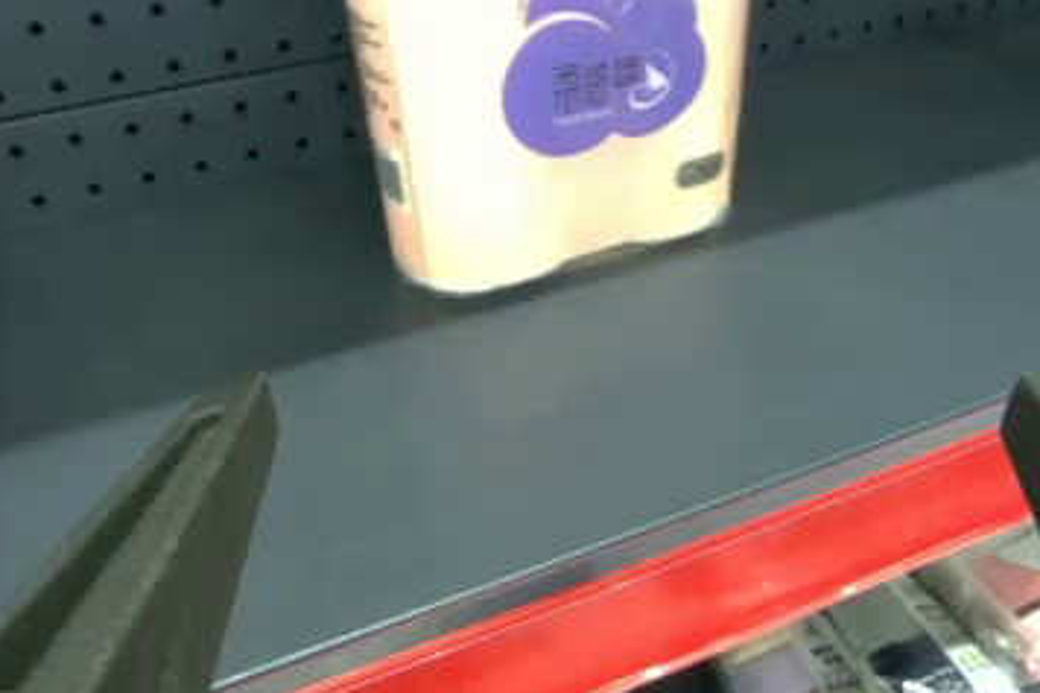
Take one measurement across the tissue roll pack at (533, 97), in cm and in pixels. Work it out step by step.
True size ≈ 15.1 cm
Endpoints: (366, 97), (737, 97)
Size in pixels = 737 - 366 = 371 px
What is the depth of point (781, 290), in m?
0.399
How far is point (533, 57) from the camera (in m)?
0.346
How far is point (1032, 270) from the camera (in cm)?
40.6
